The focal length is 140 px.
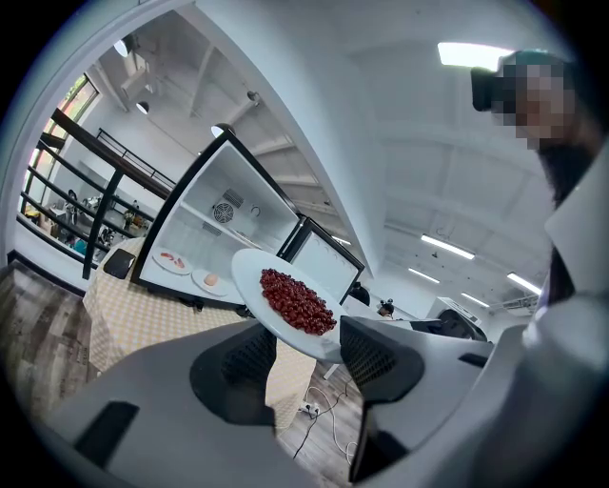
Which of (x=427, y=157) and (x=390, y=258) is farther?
(x=390, y=258)

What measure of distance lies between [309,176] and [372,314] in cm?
367.8

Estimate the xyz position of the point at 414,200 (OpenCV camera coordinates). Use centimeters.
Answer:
(251.5, -102.8, 281.2)

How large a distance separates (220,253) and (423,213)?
13.361ft

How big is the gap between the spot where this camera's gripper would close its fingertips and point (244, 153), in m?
0.410

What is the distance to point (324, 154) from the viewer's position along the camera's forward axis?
155.8 centimetres

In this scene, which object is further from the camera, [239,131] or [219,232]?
[239,131]

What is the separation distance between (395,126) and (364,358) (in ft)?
9.853

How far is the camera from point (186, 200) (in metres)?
0.416

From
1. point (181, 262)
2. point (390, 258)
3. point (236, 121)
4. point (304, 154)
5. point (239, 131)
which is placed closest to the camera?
point (181, 262)

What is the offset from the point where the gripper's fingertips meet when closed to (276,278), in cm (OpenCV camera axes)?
(-3.3, -2.5, 0.5)

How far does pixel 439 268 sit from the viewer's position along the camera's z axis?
3765 mm

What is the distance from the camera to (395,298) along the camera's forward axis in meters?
4.596

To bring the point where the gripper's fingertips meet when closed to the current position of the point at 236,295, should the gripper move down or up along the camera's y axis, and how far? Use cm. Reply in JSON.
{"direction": "down", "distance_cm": 15.2}

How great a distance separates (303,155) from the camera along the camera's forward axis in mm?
1585

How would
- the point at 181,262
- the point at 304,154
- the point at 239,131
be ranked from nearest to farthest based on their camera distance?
the point at 181,262, the point at 304,154, the point at 239,131

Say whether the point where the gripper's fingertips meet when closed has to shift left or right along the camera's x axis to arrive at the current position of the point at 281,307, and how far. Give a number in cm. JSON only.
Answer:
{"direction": "left", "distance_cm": 2.6}

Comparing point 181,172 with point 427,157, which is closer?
point 427,157

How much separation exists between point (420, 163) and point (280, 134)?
10.551ft

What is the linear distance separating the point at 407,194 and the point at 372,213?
0.972 m

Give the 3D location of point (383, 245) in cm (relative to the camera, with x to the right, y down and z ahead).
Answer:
(273.8, 2.4, 471.2)

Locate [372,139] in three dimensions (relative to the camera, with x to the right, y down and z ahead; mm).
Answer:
(1188, -1888, 2111)

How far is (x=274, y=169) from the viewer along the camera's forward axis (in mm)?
4462

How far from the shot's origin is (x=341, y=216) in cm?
258.9

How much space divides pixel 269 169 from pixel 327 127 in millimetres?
3709

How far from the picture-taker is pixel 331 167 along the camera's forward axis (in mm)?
1713

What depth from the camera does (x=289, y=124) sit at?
1201 mm
